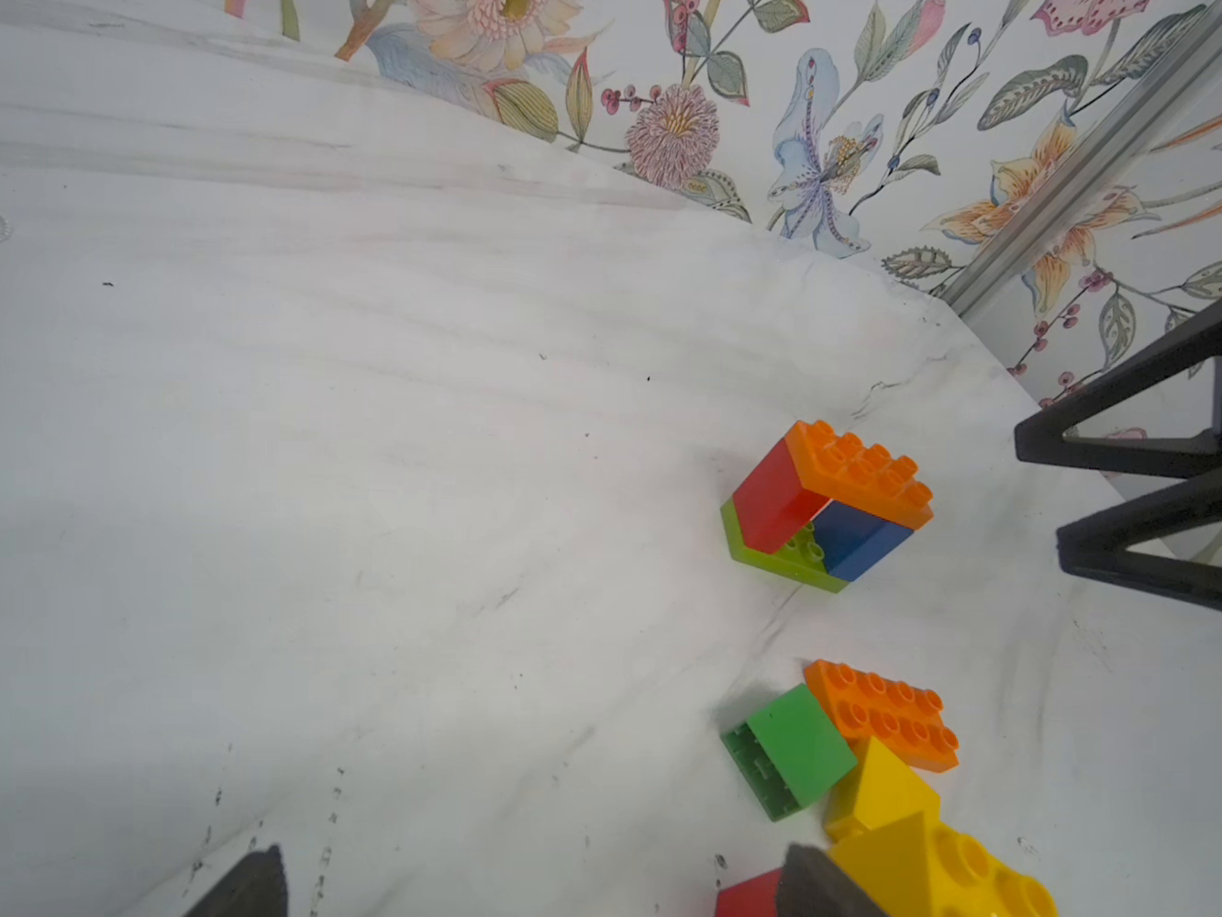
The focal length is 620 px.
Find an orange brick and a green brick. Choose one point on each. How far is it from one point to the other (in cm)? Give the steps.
Orange brick: at (859, 475), depth ≈ 24.9 cm
Green brick: at (792, 754), depth ≈ 21.0 cm
Difference across the image ≈ 10.2 cm
Depth difference = 24.9 − 21.0 = 3.9 cm
Straight-line distance = √(difference across the image² + depth difference²) = √(10.2² + 3.9²) = 10.9 cm
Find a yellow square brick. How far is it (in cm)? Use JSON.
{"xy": [981, 915], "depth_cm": 11.5}
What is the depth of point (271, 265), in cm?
27.4
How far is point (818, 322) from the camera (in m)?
0.519
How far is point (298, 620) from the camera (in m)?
0.184
